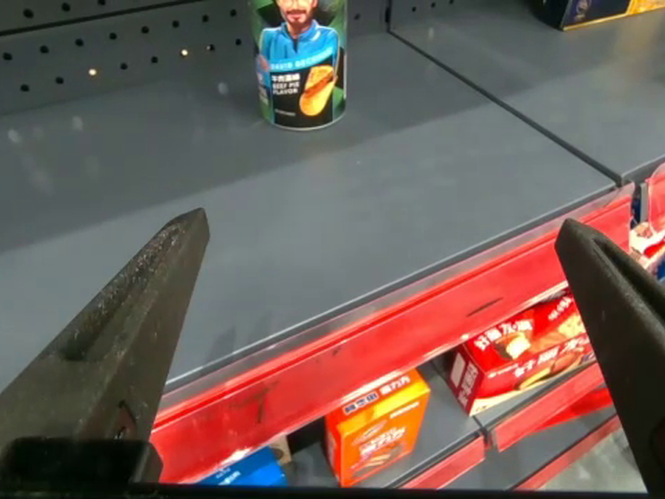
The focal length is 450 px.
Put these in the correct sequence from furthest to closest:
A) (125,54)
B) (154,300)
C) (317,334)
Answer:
(125,54)
(317,334)
(154,300)

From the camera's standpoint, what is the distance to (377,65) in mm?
414

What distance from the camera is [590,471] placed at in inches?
36.77

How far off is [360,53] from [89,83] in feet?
0.781

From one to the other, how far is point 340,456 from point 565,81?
0.406 m

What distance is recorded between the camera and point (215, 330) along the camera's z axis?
22.2cm

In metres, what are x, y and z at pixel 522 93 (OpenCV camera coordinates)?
(0.161, -0.132, 0.380)

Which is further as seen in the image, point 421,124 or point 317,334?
point 421,124

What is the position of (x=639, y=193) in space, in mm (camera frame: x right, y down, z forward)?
(208, -38, 300)

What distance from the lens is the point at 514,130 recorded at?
341 mm

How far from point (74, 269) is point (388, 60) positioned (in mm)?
319

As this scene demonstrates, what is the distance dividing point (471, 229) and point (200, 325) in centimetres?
16.2

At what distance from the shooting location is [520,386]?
1.862ft

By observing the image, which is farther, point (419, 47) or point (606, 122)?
point (419, 47)

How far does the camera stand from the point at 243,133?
1.114 ft

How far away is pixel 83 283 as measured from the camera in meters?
0.245

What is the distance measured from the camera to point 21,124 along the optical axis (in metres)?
0.354

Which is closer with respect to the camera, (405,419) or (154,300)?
(154,300)

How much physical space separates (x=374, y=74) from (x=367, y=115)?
0.228ft

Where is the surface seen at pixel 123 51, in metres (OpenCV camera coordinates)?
(-0.171, -0.162, 0.377)

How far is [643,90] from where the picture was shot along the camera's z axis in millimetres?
383

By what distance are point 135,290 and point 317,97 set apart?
0.265 m

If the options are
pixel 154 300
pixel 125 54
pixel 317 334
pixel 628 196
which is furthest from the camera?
pixel 125 54
